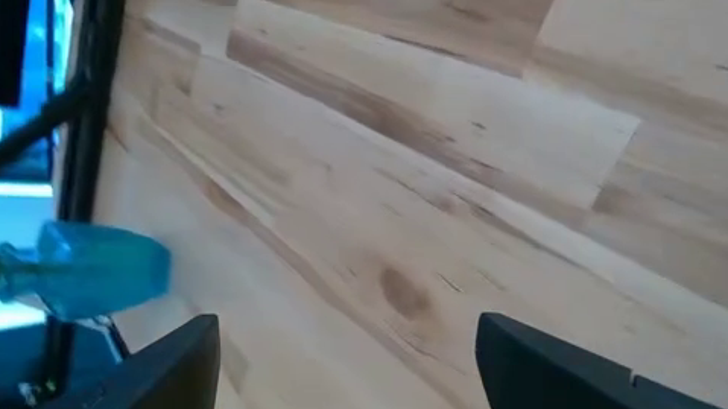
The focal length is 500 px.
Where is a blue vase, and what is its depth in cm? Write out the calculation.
Pixel: (87, 268)
Edge pixels: (75, 322), (82, 222)
Size in pixels = √((82 − 75)² + (322 − 222)²) = 100 px
Actual size ≈ 8.1 cm
Depth = focal length × actual size ÷ size in pixels = 500 × 8.1 ÷ 100 = 40.5 cm
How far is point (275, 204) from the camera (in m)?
0.323
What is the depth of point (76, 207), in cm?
59.9
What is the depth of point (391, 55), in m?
0.248
